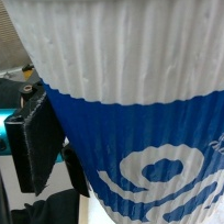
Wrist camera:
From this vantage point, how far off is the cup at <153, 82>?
It's 2.2 inches away.
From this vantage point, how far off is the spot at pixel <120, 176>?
It's 3.2 inches away.
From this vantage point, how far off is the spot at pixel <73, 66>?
It's 2.3 inches away.
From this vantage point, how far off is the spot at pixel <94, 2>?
It's 1.8 inches away.
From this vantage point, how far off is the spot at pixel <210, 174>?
It's 3.2 inches away.
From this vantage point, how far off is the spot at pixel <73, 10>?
It's 1.9 inches away.
